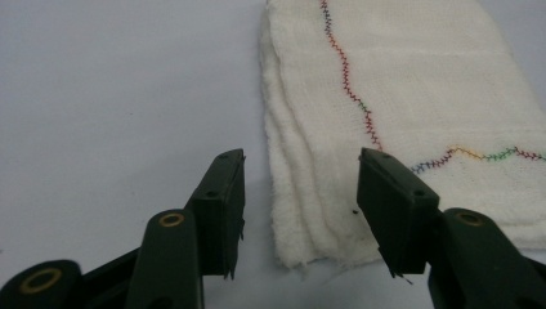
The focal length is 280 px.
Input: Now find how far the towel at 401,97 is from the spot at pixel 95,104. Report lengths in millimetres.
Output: ~156 millimeters
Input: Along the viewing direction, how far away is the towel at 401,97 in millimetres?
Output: ~148 millimeters
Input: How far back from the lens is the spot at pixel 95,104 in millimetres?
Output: ~138 millimeters
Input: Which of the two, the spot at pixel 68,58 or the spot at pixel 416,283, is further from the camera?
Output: the spot at pixel 68,58
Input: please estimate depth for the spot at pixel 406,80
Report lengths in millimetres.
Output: ~153 millimeters
